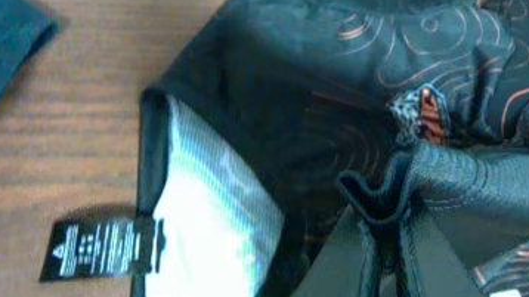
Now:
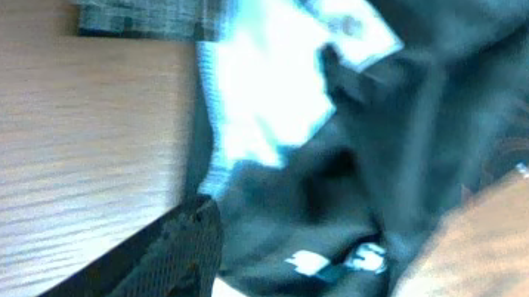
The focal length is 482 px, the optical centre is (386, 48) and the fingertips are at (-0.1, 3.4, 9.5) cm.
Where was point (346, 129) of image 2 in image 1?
out of view
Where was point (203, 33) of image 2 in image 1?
[142, 267]
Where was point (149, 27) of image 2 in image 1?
[100, 268]
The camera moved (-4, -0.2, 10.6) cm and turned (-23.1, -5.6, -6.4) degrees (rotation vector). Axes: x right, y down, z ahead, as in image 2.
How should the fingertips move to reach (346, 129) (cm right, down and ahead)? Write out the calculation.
In image 1: out of view, so can't triangulate
Estimated depth ≈ 21.0 cm
Right of the camera = (x - centre x) · depth / focal length = (346 - 386) · 21.0 / 482 = -1.7 cm
Down from the camera = (y - centre y) · depth / focal length = (129 - 48) · 21.0 / 482 = 3.5 cm
Offset = (right, down, depth) - fingertips = (-1.7, 3.5, 21.0) - (-0.1, 3.4, 9.5) = (-1.6, 0.1, 11.5) cm
Between the fingers? no
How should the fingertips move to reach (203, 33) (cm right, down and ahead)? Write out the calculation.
In image 1: (142, 267)
Lens distortion: small
Corrected for the turn = (142, 267) rotated by (23.1, 5.6, 6.4) degrees = (205, 33)
Shift in x = 205 - 203 = 2 px, too small to triangulate
Estimated depth ≈ 19.1 cm
Right of the camera = (x - centre x) · depth / focal length = (203 - 386) · 19.1 / 482 = -7.3 cm
Down from the camera = (y - centre y) · depth / focal length = (33 - 48) · 19.1 / 482 = -0.6 cm
Offset = (right, down, depth) - fingertips = (-7.3, -0.6, 19.1) - (-0.1, 3.4, 9.5) = (-7.2, -4.0, 9.6) cm
Between the fingers? no
